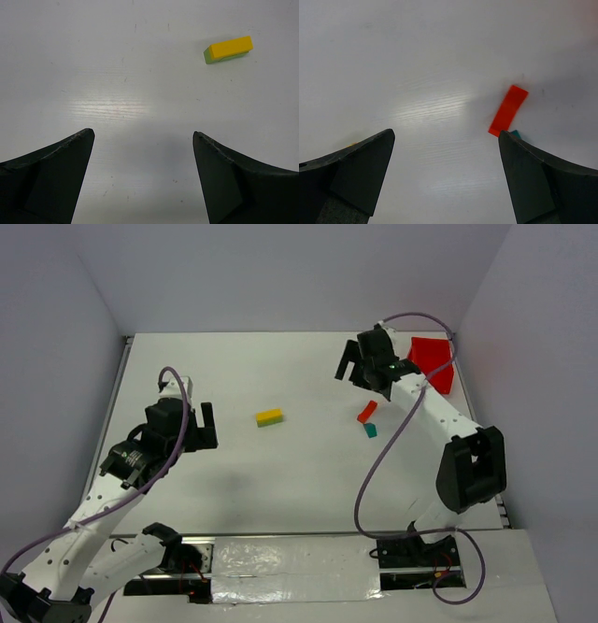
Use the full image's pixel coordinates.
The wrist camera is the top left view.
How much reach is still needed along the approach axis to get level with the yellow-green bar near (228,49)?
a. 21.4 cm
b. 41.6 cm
a.
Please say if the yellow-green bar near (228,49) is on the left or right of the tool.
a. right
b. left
a.
